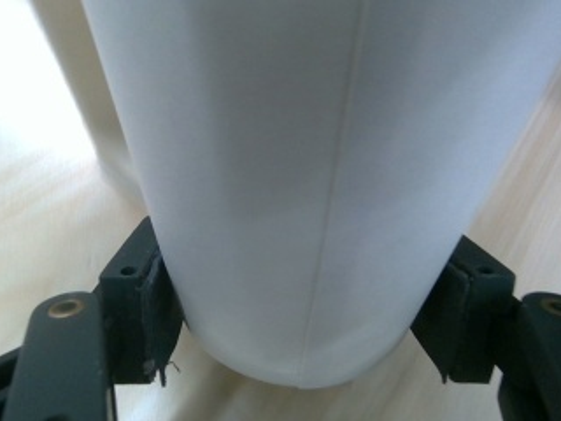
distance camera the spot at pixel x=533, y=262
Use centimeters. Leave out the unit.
13.4

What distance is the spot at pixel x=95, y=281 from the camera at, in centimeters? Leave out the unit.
12.1

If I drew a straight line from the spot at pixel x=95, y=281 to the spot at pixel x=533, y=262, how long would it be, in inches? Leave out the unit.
5.8

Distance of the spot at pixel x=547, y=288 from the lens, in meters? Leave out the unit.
0.128

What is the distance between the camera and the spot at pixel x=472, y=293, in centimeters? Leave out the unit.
6.9

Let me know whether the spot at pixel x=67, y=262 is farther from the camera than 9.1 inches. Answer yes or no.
no

